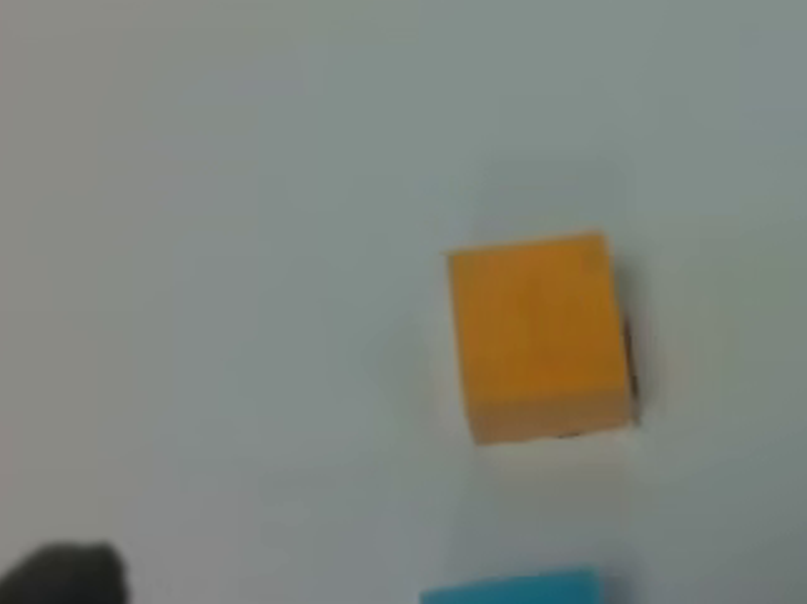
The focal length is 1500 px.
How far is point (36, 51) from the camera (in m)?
0.445
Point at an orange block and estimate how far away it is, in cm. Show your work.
Pixel: (542, 352)
Opposite edges: (528, 244), (553, 435)
Apparent size = √((553 − 528)² + (435 − 244)²) = 193 px
Physical size ≈ 5.0 cm
Depth = focal length × physical size ÷ apparent size = 1500 × 5.0 ÷ 193 = 38.9 cm
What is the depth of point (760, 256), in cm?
41.6
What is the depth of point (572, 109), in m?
0.436
